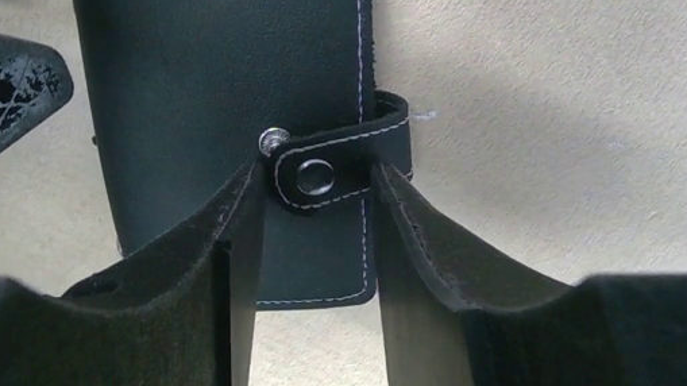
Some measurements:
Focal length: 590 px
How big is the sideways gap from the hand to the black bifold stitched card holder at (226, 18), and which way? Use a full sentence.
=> The side offset from the fingertips to the black bifold stitched card holder at (226, 18) works out to 2.2 cm left.
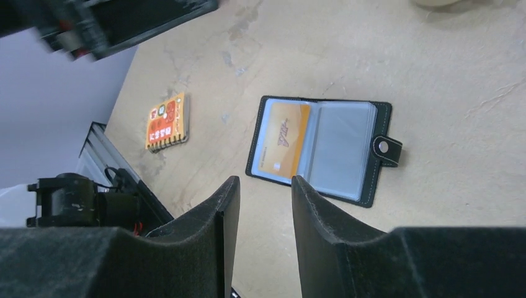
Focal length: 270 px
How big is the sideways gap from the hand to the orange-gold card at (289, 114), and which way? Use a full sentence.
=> The side offset from the fingertips to the orange-gold card at (289, 114) works out to 2.7 cm right.
